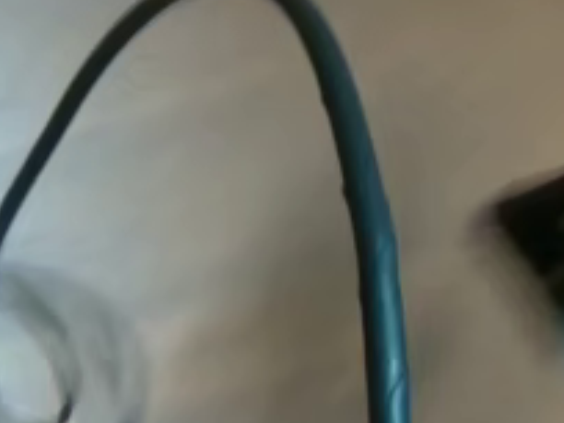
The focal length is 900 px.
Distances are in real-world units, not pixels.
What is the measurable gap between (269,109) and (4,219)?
0.571ft

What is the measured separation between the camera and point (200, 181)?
0.543 metres

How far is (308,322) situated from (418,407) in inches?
3.96

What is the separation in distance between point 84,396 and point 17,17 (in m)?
0.207

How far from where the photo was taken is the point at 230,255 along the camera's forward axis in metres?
0.545

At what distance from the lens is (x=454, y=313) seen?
0.617m

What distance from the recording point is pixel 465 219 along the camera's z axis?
0.636 meters

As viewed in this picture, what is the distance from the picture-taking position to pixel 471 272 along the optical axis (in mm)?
630

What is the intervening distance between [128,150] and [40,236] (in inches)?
2.73

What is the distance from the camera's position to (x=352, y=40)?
0.611 meters

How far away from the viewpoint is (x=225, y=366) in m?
0.533

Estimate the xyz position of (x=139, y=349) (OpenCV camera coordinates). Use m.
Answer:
(-0.076, 0.076, 0.511)

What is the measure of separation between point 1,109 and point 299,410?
0.242 m

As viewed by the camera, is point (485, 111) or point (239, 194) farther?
point (485, 111)

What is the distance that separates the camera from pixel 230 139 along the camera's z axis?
21.92 inches

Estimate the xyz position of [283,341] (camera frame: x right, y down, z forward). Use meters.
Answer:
(0.002, 0.079, 0.552)

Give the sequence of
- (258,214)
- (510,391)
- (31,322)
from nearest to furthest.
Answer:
1. (31,322)
2. (258,214)
3. (510,391)

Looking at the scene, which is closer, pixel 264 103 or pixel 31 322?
pixel 31 322

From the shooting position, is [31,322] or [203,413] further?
[203,413]

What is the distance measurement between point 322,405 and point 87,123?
218 mm

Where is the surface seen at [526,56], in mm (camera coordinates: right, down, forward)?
(194, -122, 691)

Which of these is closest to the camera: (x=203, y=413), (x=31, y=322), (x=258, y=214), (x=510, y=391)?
(x=31, y=322)

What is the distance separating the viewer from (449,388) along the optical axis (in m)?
0.607
